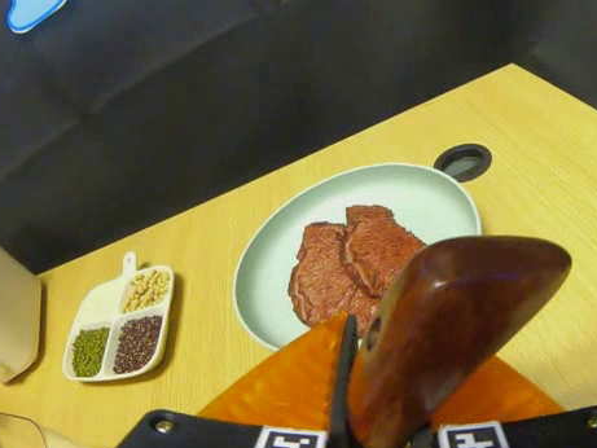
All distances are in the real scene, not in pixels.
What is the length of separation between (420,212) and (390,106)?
11.71 inches

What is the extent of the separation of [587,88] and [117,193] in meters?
0.74

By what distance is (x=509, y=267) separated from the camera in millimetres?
61

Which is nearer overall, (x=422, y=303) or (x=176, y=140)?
(x=422, y=303)

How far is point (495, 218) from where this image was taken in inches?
11.23

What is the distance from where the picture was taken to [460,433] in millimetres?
73

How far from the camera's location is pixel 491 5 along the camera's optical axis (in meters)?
0.45

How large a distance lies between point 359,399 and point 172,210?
0.60 m

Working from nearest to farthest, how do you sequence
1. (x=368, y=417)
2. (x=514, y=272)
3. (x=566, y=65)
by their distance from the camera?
(x=514, y=272)
(x=368, y=417)
(x=566, y=65)

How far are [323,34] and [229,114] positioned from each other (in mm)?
177

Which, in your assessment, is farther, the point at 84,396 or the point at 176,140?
the point at 176,140

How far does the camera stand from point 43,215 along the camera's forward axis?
0.63m

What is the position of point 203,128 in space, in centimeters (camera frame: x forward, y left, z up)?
(56.5, 13.6, 14.5)

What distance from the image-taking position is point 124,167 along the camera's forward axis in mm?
594

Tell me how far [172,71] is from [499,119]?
1.370 feet

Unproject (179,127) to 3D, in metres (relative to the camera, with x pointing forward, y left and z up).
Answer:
(0.562, 0.172, 0.146)

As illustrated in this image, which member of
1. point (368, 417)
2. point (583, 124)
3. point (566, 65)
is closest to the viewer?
point (368, 417)

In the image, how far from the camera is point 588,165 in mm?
268

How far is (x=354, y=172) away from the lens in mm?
360

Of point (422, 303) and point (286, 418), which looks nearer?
point (422, 303)

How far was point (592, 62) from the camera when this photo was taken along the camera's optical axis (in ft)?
1.46

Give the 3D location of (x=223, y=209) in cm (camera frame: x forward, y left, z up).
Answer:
(48.2, 8.7, 1.7)

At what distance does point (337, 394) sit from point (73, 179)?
631 mm
